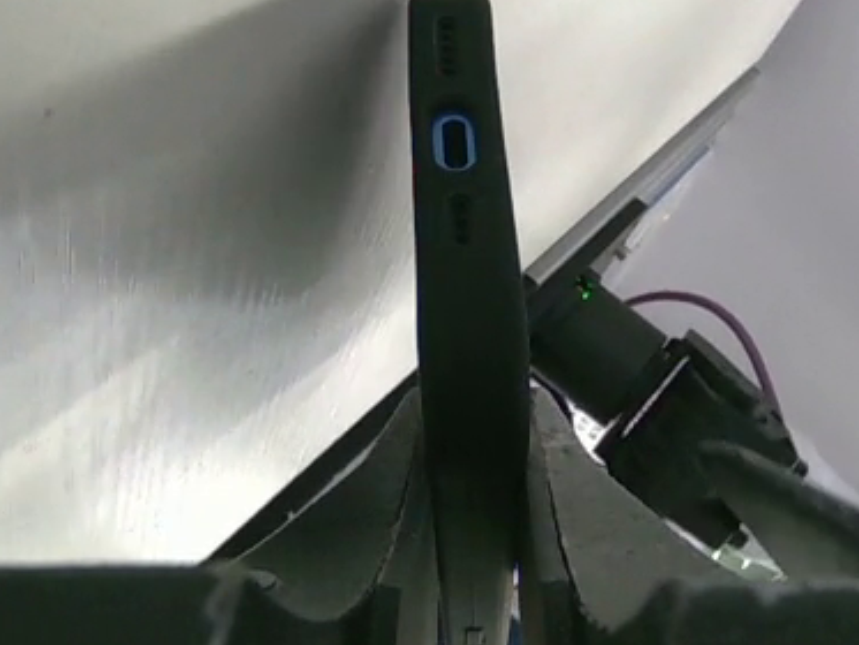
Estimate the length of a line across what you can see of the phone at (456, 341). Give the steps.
Physical size ≈ 1.3 cm
Opposite edges: (417, 343), (525, 339)
Apparent size = √((525 - 417)² + (343 - 339)²) = 108 px
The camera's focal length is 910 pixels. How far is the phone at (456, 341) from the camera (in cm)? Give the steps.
Depth = focal length · physical size / apparent size = 910 · 1.3 / 108 = 11.0 cm
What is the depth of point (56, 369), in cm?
12.1
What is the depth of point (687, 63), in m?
0.392
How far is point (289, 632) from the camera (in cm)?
4.3
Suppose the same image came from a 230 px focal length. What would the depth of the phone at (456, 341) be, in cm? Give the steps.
Depth = focal length · physical size / apparent size = 230 · 1.3 / 108 = 2.8 cm
